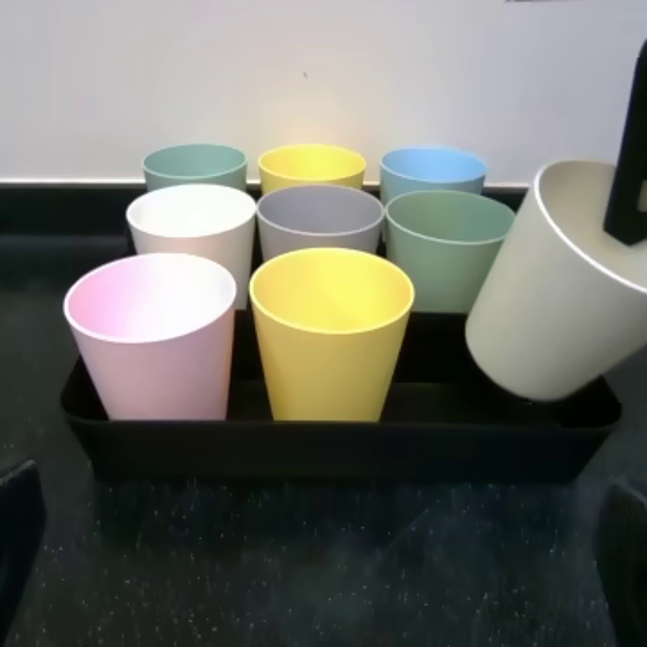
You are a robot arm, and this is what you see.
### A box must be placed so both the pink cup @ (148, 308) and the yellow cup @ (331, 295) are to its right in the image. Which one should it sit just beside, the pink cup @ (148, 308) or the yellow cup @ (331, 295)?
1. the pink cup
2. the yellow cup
1

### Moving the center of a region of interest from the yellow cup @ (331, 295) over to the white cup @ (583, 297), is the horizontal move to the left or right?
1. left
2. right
2

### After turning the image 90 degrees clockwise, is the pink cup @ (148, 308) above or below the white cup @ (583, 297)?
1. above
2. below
1

